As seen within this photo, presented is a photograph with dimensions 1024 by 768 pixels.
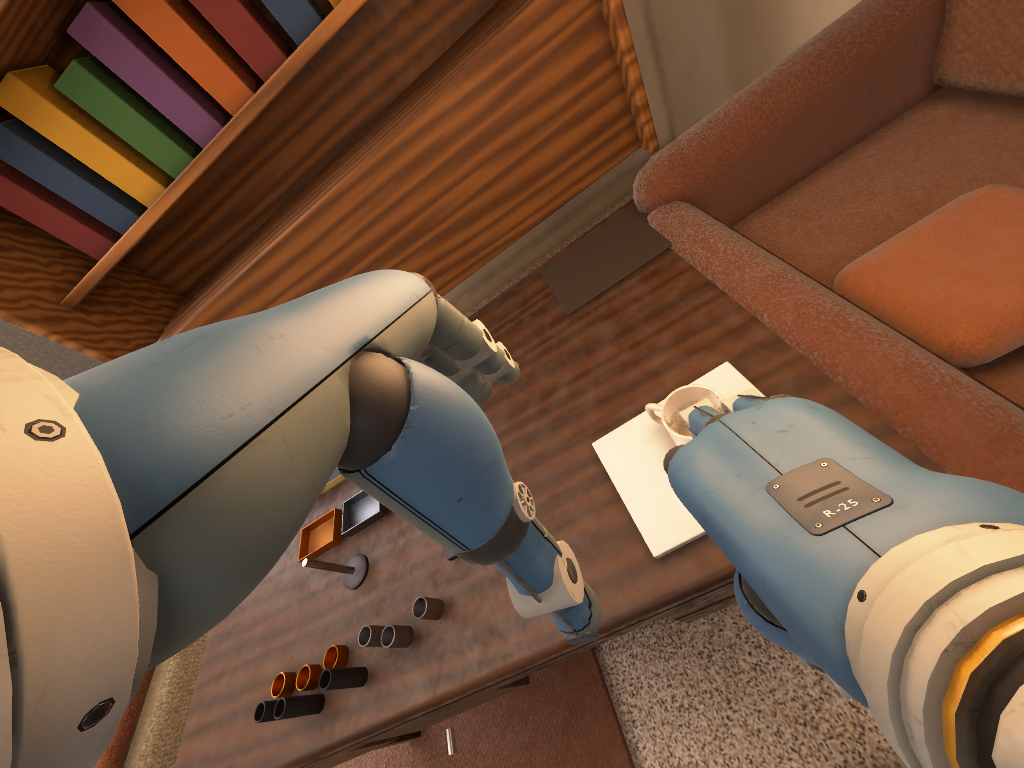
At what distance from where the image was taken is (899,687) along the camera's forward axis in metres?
0.105

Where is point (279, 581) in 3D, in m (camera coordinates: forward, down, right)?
(1.014, 0.537, -0.633)

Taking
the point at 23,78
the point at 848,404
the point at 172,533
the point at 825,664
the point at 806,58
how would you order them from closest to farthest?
the point at 172,533, the point at 825,664, the point at 848,404, the point at 806,58, the point at 23,78

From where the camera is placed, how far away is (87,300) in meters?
1.181

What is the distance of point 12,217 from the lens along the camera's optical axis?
113.1 centimetres

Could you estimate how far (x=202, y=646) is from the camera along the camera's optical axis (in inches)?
65.13

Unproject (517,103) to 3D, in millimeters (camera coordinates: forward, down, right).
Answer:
(1012, -762, 15)

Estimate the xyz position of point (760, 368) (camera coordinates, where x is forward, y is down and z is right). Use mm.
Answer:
(634, -26, 422)

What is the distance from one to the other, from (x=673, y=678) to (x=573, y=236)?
7.241ft

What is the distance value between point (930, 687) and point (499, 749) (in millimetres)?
1532

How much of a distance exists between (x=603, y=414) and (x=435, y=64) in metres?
1.206

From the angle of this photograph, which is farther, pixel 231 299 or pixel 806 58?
pixel 231 299

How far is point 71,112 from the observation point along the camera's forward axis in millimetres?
951

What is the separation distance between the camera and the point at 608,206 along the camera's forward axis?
2.310 m

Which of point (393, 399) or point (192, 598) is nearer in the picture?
point (192, 598)

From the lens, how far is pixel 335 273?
3.943ft

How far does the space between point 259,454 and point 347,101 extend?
154.3 centimetres

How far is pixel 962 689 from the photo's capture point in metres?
0.093

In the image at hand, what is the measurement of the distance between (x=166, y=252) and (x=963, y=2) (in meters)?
2.269

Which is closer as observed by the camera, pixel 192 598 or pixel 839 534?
pixel 192 598

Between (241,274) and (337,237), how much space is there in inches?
12.33

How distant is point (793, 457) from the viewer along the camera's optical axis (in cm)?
19.9

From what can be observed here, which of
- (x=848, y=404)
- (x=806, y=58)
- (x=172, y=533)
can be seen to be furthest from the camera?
(x=806, y=58)
